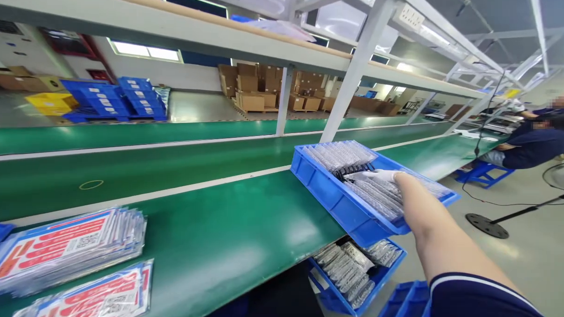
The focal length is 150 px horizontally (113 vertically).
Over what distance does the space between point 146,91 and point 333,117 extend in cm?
307.6

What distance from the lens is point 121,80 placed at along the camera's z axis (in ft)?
7.57

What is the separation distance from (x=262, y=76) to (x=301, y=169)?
5261mm

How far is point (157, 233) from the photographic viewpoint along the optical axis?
47.2cm

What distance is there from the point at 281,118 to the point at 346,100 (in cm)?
48.1

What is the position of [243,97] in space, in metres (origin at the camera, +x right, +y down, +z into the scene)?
(-0.873, -1.836, 3.521)

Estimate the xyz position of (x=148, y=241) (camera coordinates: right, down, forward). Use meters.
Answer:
(-0.401, 0.334, 0.460)

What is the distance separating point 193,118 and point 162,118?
56.2cm

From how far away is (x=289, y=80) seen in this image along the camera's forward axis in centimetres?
80.6

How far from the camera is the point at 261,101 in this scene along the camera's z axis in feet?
11.62

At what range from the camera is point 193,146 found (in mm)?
869

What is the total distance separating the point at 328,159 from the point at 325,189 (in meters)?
0.15

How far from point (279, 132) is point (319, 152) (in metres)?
0.56

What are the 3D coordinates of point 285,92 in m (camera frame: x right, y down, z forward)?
(0.024, -0.499, 0.864)

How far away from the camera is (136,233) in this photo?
1.176ft

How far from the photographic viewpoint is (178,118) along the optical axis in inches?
122.73

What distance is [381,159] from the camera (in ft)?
2.00

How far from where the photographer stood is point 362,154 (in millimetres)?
618
